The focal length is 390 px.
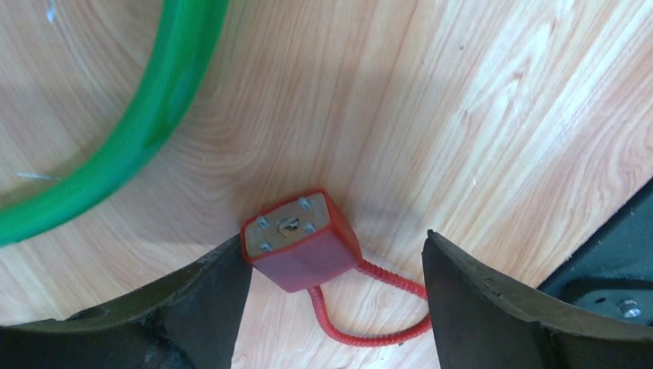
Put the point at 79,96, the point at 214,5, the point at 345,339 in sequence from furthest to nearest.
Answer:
the point at 345,339 > the point at 79,96 > the point at 214,5

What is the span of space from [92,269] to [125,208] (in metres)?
0.04

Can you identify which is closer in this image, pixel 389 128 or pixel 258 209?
pixel 389 128

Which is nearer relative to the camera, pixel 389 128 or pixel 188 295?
pixel 188 295

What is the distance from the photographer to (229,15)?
91 mm

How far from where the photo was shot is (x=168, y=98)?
96 millimetres

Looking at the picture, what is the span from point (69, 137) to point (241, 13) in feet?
0.21

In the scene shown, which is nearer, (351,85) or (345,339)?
(351,85)

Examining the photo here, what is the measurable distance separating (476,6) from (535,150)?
0.06 m

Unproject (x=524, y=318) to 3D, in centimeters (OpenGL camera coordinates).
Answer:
(3.6, -2.5, -6.9)

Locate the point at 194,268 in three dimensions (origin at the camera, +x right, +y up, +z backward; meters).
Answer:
(-0.035, -0.022, -0.103)

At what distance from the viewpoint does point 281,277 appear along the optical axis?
141 mm

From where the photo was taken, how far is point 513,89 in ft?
0.37

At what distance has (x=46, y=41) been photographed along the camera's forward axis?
0.303 feet

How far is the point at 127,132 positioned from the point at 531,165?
12.9cm

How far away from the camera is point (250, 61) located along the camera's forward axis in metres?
0.10

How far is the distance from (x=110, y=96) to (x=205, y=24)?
0.124 ft

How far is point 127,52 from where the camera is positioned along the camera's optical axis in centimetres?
9.5

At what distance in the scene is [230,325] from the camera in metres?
0.12

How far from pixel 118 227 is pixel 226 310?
0.06m

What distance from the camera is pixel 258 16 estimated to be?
0.09 metres

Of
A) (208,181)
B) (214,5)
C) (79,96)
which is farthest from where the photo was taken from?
(208,181)

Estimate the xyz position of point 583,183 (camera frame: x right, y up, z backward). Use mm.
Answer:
(99, 0, -144)
